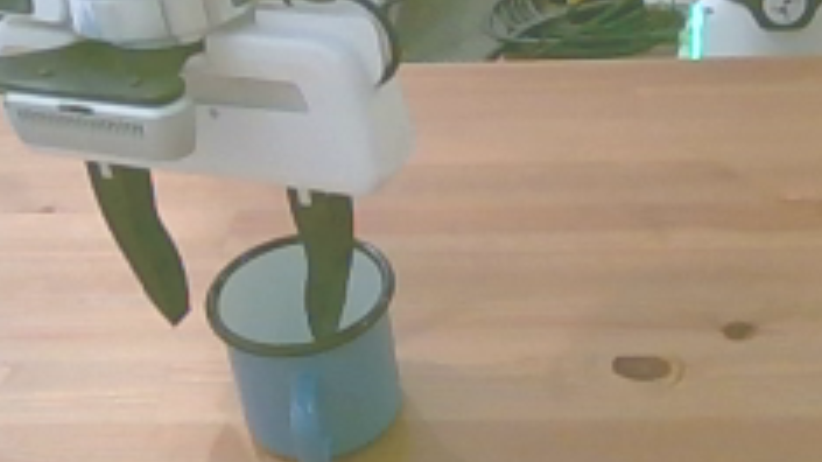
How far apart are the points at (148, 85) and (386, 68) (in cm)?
10.9
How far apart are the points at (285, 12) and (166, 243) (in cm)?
17.3
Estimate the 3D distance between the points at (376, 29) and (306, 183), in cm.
8.7
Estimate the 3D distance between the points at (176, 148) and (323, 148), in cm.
7.8
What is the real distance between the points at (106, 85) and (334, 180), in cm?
11.4
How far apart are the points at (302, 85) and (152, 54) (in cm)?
6.5
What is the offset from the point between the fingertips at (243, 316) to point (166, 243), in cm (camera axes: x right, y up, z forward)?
-3.8, 3.7, -0.1
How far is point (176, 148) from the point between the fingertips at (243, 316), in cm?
10.9
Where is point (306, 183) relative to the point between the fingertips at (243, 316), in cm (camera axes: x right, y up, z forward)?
4.7, 6.8, -7.7
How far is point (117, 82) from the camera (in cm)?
61.0
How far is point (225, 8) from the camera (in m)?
0.568
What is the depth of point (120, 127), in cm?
62.1
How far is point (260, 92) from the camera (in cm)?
58.5
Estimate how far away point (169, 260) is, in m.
0.689
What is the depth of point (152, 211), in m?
0.670
